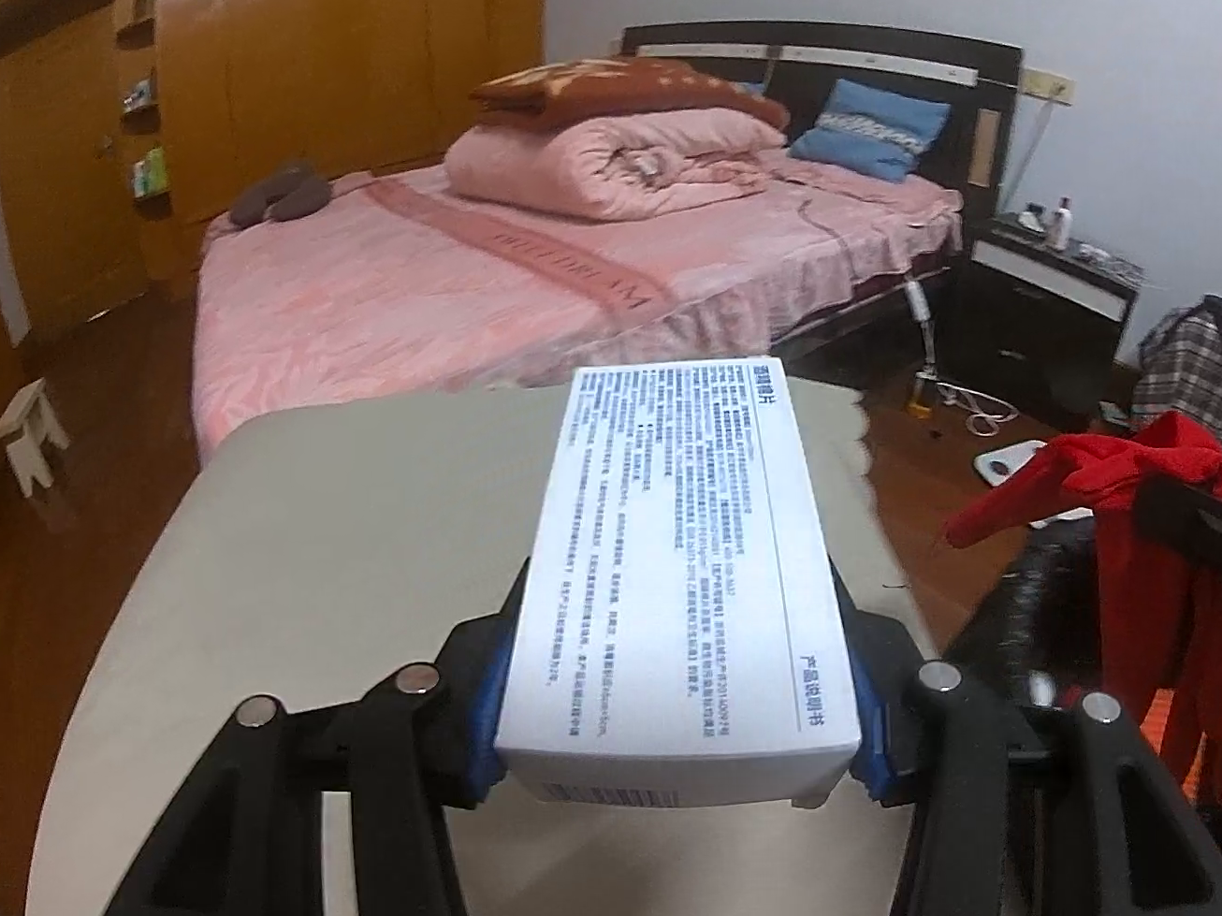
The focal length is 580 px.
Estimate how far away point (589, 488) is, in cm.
11.6
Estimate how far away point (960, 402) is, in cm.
146.4
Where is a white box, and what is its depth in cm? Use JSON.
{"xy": [678, 661], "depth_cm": 8.4}
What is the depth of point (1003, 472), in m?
1.196
